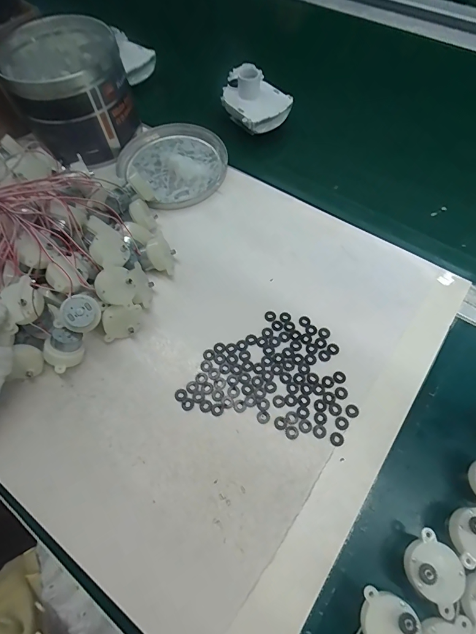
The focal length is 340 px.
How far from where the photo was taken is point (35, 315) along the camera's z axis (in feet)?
0.911

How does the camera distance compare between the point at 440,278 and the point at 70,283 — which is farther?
the point at 440,278

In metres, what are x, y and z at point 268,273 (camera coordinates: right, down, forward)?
(0.031, -0.044, 0.347)

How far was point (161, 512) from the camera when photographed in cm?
25.4

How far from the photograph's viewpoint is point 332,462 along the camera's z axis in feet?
0.876

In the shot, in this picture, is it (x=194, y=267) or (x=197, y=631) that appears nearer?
(x=197, y=631)

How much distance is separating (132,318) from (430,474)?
0.274 m

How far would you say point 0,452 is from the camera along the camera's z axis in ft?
0.915

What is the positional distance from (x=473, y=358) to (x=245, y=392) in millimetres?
202

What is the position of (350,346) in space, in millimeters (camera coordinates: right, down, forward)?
(101, 26, 308)

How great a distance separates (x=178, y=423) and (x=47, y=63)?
482 mm

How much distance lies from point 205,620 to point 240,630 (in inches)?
0.93

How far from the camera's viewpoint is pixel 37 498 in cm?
26.0

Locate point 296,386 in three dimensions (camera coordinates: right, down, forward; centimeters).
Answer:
(5.0, 6.0, 29.4)

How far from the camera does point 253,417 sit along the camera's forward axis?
284 mm

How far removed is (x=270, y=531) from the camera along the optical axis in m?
0.247

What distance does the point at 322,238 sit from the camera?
0.367 m

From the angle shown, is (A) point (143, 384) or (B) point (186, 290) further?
(B) point (186, 290)

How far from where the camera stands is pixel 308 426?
0.915 feet

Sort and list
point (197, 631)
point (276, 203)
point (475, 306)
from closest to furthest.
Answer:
1. point (197, 631)
2. point (475, 306)
3. point (276, 203)

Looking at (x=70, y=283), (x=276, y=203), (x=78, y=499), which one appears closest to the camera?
(x=78, y=499)

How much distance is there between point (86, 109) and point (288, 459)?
40.0cm

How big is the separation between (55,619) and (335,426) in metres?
0.307
